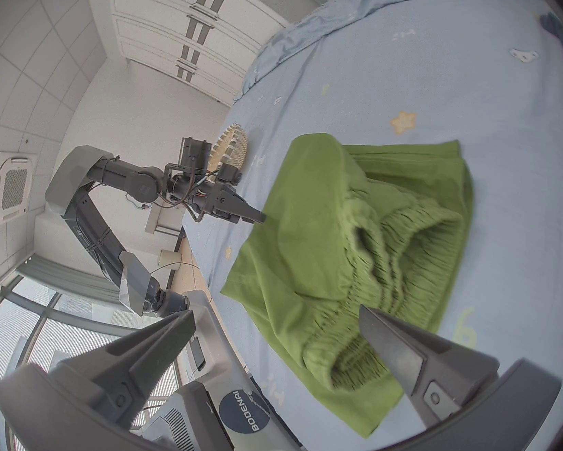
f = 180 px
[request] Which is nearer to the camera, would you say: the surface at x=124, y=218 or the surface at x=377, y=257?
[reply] surface at x=377, y=257
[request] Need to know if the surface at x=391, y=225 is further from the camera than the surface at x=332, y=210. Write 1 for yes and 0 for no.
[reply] 0
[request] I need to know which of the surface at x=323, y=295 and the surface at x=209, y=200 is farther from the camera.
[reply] surface at x=209, y=200
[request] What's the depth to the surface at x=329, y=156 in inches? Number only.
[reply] 7.0
